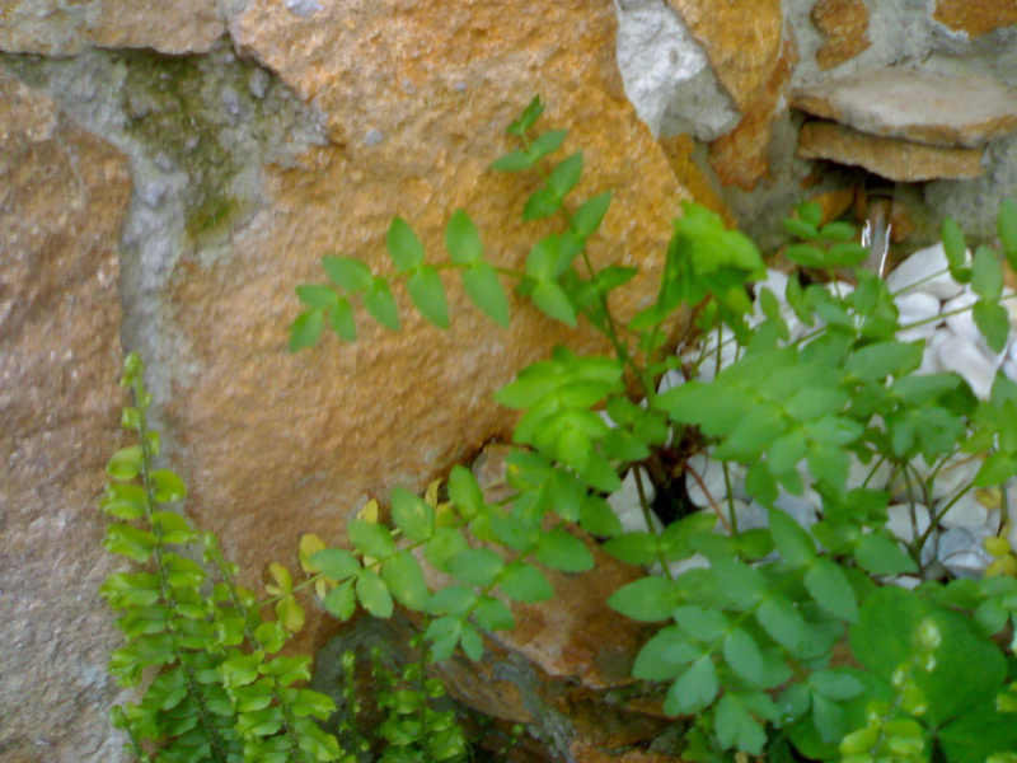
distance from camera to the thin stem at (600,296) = 872 millimetres.
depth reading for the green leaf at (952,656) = 849 millimetres.
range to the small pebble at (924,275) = 1036 millimetres.
